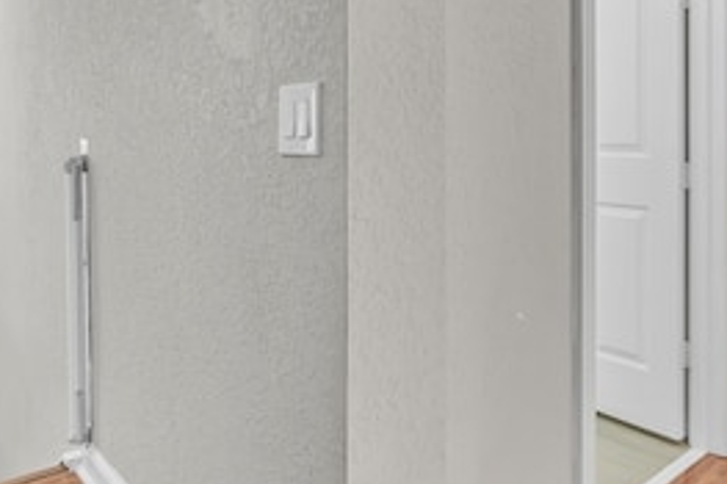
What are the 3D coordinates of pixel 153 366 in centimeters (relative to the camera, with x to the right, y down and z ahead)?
(-50, 28, 183)

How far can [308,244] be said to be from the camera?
119 cm

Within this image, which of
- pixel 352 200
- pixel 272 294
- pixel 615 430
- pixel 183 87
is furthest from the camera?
pixel 615 430

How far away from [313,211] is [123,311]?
1016mm

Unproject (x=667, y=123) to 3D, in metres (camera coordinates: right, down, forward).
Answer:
(1.01, -0.40, 2.29)

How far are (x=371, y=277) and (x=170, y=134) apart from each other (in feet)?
2.43

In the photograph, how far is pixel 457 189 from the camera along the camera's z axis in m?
1.33

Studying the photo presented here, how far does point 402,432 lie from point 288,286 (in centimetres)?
30

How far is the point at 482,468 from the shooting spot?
1.45 metres

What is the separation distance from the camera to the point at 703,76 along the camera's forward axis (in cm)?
216

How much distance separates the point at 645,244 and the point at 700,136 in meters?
0.42

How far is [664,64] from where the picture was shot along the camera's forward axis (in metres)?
2.26

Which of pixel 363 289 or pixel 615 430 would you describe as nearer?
pixel 363 289

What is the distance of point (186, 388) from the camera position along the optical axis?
167 centimetres

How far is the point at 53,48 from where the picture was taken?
7.98 feet

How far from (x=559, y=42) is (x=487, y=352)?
67 cm

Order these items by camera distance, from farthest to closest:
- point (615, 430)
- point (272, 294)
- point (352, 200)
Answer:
point (615, 430) > point (272, 294) > point (352, 200)

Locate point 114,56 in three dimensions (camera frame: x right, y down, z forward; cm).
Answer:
(-67, -51, 192)

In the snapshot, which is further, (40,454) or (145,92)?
(40,454)

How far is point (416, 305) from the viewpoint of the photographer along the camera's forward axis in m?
1.23

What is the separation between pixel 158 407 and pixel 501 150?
1.02 m

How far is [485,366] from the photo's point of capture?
1.43m

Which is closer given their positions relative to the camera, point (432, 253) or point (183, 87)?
point (432, 253)
